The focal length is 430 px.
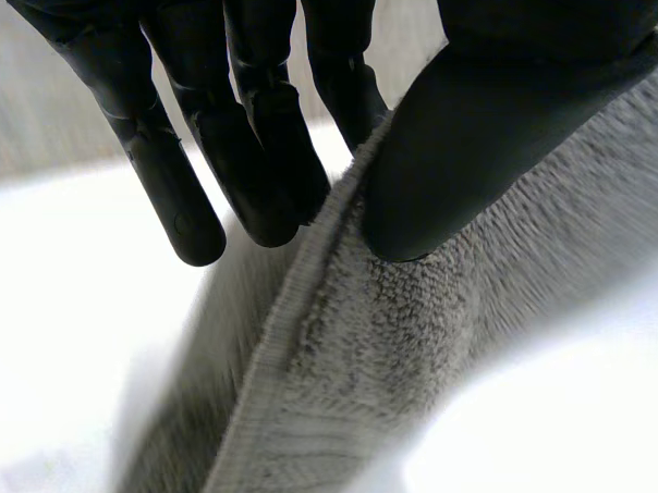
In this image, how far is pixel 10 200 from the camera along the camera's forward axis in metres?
0.56

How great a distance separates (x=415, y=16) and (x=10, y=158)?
2.164 ft

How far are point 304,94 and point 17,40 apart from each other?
1.305 ft

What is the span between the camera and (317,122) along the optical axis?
724mm

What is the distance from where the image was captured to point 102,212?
47.3 cm

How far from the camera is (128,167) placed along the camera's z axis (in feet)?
2.09

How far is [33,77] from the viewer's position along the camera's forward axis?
22.77 inches

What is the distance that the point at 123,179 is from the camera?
0.58 m

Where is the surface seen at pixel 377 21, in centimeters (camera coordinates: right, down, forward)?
(7.7, -36.1, 68.5)

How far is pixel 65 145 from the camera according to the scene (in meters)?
0.62

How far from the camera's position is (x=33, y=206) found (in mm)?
523

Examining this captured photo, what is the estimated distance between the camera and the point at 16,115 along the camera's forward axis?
590mm

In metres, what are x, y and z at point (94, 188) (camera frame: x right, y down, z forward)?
(-0.312, -0.077, 0.561)

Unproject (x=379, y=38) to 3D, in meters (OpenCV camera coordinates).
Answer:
(0.082, -0.339, 0.698)
